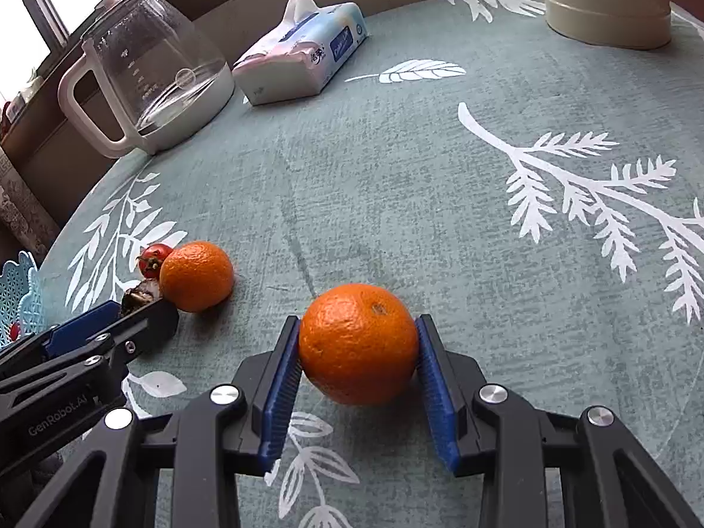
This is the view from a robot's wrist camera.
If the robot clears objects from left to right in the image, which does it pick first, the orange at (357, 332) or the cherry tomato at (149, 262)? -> the cherry tomato
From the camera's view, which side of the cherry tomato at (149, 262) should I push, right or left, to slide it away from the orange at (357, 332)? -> right
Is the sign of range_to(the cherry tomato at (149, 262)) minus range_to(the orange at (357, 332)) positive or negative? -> positive
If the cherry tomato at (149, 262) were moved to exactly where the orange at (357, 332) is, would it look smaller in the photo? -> no
